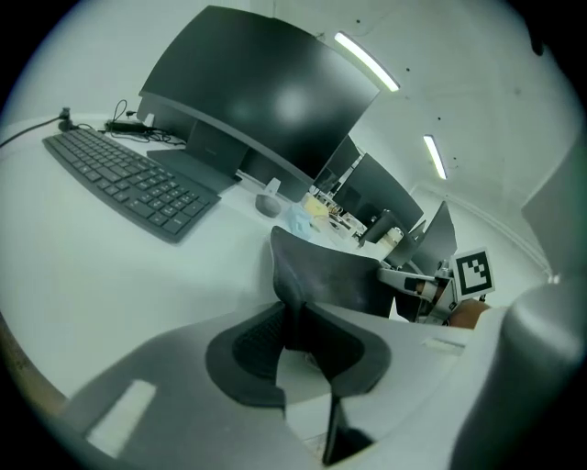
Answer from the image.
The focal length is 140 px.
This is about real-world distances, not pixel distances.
The distance of the point at x=291, y=195 from the point at x=267, y=173 is about 12.3 cm.
Seen from the camera, the point at x=197, y=164 lies at a depth of 28.8 cm.
The z-distance from the camera to the point at x=175, y=174 is 18.2 cm.
From the lens, the point at x=318, y=172 is about 30.6 cm away.
